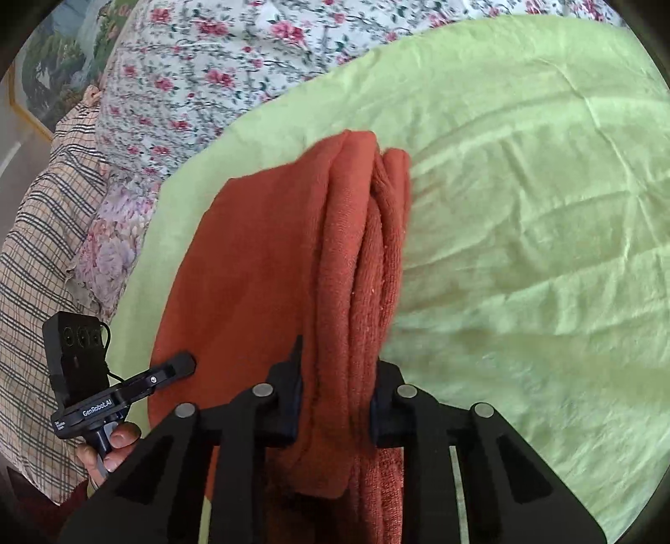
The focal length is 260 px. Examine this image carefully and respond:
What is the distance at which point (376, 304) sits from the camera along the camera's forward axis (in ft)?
0.320

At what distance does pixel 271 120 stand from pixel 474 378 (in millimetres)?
381

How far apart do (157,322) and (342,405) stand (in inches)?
15.43

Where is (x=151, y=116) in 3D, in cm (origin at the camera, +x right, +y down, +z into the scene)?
(-37.4, -33.4, 35.9)

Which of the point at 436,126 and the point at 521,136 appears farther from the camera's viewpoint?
the point at 436,126

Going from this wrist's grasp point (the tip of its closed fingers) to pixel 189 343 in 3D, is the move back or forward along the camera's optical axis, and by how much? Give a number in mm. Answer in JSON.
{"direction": "forward", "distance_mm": 70}

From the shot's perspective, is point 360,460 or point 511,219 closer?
point 360,460

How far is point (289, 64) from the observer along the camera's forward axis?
0.279m

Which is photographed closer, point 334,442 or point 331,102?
point 334,442

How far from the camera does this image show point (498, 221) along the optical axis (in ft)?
0.387

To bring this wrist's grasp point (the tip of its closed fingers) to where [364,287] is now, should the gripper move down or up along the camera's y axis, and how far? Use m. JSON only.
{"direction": "up", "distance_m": 0.032}

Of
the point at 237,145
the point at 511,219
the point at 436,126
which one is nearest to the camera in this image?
the point at 511,219

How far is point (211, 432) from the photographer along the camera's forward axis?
63 mm

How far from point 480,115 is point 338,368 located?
196 millimetres

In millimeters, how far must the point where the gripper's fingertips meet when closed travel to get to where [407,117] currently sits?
194

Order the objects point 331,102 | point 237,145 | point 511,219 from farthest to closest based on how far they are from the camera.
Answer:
point 237,145, point 331,102, point 511,219

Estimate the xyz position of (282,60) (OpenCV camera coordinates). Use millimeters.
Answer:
(-72, -316, 274)

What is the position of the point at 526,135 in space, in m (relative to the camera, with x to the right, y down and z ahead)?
(0.131, -0.095, 0.117)

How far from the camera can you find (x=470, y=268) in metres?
0.121

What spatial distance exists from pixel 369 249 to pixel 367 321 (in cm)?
2.9

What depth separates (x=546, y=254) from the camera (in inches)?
3.71

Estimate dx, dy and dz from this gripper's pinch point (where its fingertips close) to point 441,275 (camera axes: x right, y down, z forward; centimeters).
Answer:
(5.8, -3.8, 0.1)

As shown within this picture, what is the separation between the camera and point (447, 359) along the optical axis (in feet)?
0.356

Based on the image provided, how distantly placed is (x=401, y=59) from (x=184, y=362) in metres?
0.372

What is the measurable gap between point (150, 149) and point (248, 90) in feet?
1.116

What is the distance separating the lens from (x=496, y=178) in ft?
0.413

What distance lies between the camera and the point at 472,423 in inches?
2.42
